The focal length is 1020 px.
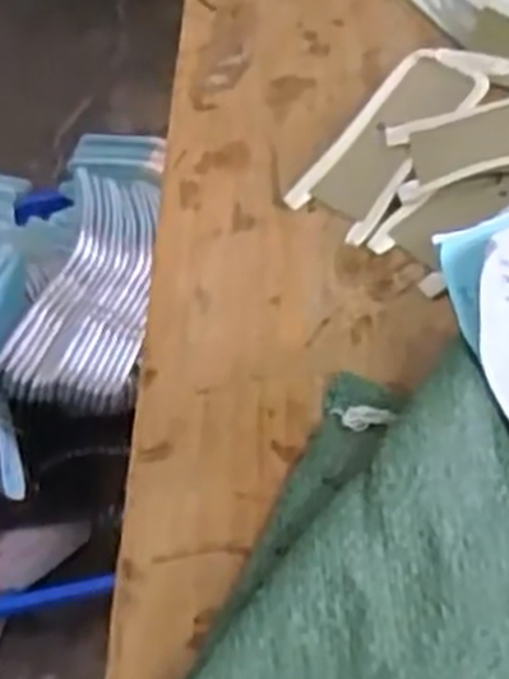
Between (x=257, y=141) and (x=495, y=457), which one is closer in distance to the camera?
(x=495, y=457)

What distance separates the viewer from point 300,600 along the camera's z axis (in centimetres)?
36.4

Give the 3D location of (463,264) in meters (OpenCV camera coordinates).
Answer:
(0.085, -0.030, 0.405)

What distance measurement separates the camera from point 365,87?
0.544 meters

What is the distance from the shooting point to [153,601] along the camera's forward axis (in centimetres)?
39.5

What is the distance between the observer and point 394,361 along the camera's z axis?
442 millimetres

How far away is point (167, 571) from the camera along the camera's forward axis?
401 mm

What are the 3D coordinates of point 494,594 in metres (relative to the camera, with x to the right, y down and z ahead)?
(0.086, 0.091, 0.364)

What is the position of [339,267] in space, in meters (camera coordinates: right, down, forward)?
(0.041, -0.034, 0.479)

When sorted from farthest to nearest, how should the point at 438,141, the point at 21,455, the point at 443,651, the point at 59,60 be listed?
the point at 59,60 > the point at 21,455 > the point at 438,141 > the point at 443,651

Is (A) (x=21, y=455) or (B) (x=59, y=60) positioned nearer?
(A) (x=21, y=455)

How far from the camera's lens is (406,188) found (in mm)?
484

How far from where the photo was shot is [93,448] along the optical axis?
95.8 centimetres

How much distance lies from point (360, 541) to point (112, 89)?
4.543ft

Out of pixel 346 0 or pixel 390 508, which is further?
pixel 346 0

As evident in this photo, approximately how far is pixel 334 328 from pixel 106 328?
0.491 metres

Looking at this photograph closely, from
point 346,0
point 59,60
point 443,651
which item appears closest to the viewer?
point 443,651

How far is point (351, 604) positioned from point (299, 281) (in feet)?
0.546

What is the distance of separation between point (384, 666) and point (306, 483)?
82 millimetres

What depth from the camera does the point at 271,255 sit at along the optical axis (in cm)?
48.9

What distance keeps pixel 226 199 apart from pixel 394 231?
0.088m

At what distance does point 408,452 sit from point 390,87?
23.3cm

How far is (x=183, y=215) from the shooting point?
508 mm
